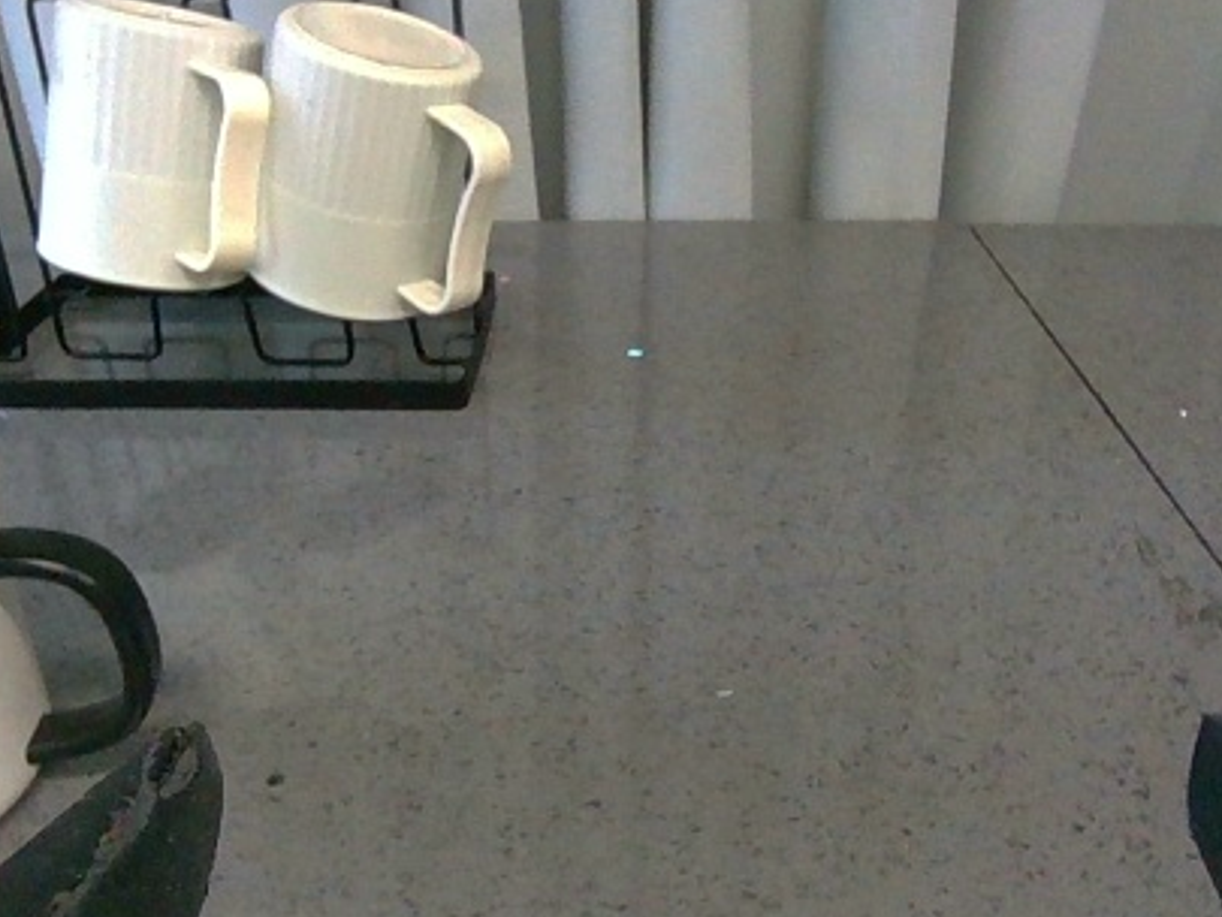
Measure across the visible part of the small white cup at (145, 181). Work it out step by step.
True size ≈ 10.2 cm
Opposite edges: (137, 285), (159, 6)
Size in the image = √((159 - 137)² + (285 - 6)²) = 280 px
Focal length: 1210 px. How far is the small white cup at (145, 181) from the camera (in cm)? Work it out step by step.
Depth = focal length × true size / size in the image = 1210 × 10.2 / 280 = 44.1 cm
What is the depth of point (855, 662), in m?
0.355
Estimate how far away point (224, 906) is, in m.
0.282
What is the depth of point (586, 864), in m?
0.292
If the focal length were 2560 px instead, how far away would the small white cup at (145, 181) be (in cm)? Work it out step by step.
Depth = focal length × true size / size in the image = 2560 × 10.2 / 280 = 93.3 cm
